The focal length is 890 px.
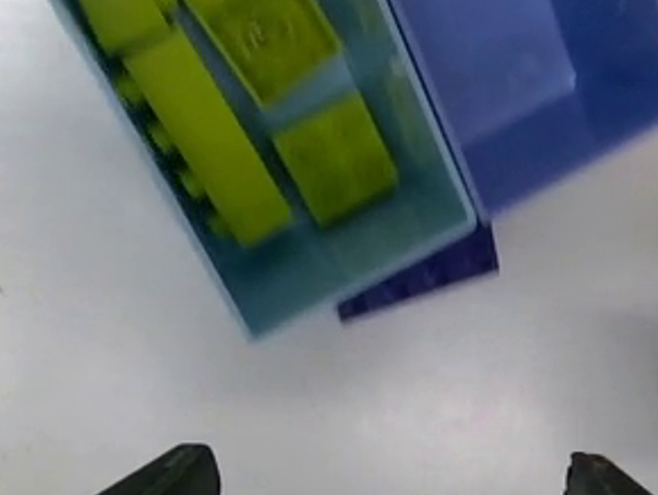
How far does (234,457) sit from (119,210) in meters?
0.102

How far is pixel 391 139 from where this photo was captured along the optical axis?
29.6cm

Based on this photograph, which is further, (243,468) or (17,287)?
(243,468)

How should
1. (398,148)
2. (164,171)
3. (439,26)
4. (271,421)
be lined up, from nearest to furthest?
1. (164,171)
2. (398,148)
3. (439,26)
4. (271,421)

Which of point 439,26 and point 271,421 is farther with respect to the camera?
point 271,421

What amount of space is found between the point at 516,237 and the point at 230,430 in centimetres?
13.1

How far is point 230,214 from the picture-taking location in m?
0.278

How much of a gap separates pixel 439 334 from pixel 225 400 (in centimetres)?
8.5

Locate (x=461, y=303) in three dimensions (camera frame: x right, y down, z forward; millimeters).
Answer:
(52, 22, 343)

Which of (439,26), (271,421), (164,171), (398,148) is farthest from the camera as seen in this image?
(271,421)

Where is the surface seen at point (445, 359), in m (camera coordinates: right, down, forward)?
(0.046, 0.044, 0.348)

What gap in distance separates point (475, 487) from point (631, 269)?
4.40 inches

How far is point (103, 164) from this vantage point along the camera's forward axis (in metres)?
0.302

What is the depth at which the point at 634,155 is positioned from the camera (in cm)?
34.4

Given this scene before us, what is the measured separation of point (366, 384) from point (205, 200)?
4.11 inches

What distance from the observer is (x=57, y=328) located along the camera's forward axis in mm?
312

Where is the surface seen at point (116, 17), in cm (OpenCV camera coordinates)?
(-5.7, -6.1, 25.9)

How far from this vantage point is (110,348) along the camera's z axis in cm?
31.7

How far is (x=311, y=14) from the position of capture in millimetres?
280

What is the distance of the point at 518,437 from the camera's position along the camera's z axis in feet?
1.197

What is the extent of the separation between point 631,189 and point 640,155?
0.013 m

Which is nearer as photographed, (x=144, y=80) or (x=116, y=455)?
(x=144, y=80)

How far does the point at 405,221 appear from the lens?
27.3 centimetres
